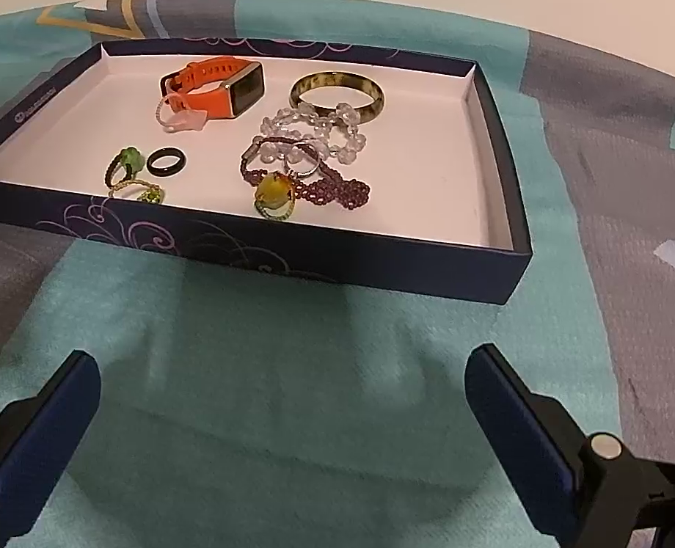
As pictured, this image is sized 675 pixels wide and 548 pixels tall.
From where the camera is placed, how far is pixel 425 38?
0.33 m

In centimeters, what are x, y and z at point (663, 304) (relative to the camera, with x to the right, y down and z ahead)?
(16.8, 2.0, 18.6)

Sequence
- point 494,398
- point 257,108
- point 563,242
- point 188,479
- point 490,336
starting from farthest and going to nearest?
point 257,108, point 563,242, point 490,336, point 188,479, point 494,398

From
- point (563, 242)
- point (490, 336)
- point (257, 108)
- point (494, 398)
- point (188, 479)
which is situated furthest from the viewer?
point (257, 108)

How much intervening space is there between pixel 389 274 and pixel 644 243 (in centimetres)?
15.9

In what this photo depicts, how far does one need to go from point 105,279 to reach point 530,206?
217 mm

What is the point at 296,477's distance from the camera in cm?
13.5

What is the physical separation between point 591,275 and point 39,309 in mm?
258

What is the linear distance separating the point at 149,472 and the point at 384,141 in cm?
21.3

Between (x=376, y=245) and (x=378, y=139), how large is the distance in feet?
0.38

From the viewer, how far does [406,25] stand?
325 millimetres

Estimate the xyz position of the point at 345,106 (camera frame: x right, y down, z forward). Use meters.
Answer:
(0.006, -0.097, 0.247)

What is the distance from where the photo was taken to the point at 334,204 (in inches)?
8.57

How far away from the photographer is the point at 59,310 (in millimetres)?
167

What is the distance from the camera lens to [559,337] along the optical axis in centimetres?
17.4

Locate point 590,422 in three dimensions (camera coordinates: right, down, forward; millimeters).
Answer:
(99, 59, 148)

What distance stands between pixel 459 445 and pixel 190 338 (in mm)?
107

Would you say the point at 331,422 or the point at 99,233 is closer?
the point at 331,422

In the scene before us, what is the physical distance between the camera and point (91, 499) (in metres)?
0.12

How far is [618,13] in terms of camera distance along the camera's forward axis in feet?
0.94

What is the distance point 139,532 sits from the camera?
0.12m

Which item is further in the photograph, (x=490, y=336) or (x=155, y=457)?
(x=490, y=336)

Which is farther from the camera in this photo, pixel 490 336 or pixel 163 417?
pixel 490 336
